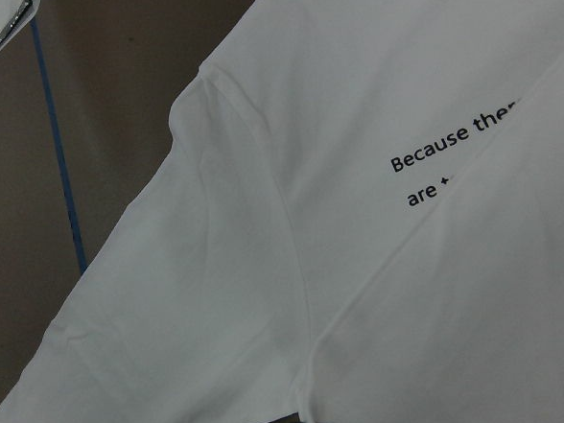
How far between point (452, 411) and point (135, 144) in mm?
309

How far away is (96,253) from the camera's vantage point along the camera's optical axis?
0.392 meters

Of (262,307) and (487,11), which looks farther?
(262,307)

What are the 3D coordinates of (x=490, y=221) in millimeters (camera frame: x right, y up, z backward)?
(104, -5, -224)

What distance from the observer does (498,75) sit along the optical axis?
0.815 feet

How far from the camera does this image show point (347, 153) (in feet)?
0.938

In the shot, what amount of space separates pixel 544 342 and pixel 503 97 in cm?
13.0

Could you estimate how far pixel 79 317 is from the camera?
39.1cm

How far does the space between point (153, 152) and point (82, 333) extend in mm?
172

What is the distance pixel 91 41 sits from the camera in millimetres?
425

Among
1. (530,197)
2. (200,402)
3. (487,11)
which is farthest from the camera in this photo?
(200,402)

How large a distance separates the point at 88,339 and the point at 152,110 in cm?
20.5

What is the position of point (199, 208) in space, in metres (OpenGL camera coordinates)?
(-0.064, 0.002, -0.340)

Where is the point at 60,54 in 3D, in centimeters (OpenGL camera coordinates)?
(-22.6, 16.1, -44.7)

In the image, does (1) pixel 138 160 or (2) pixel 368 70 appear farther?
(1) pixel 138 160

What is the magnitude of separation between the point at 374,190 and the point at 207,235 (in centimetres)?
13.1

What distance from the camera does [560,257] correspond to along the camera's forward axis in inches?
8.58

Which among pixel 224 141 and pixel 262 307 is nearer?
pixel 262 307

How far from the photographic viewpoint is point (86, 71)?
1.392 feet

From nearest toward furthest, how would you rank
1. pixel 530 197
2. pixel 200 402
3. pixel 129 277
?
pixel 530 197
pixel 200 402
pixel 129 277

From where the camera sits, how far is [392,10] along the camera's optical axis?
0.923ft

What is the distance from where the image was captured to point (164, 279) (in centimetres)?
34.9

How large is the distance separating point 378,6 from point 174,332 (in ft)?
0.896
